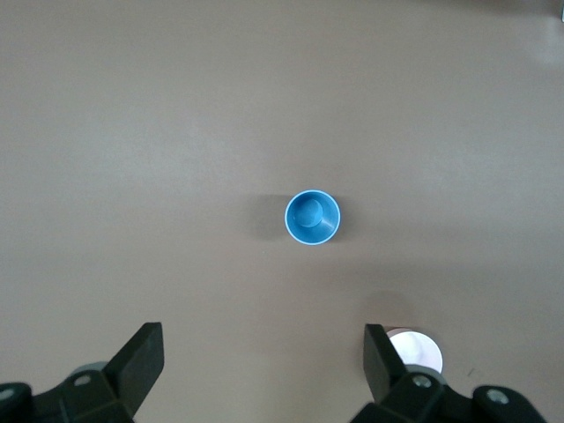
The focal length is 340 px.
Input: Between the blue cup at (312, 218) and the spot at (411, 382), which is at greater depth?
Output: The blue cup at (312, 218)
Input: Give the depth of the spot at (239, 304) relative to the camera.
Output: 63.6 centimeters
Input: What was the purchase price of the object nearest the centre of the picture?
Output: The photo cannot show its price.
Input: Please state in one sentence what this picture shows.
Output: The picture shows a blue cup on a plain greyish-beige surface, with black gripper parts at the bottom and a white rounded object beside the right-hand one.
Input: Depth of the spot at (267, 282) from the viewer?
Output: 63.3 centimeters
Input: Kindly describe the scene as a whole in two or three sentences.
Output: A plain greyish-beige surface fills most of the view, with a blue cup standing near the centre. Two black gripper fingers enter from the lower left and lower right corners. A white object with a rounded outline is partly hidden behind the right-hand finger.
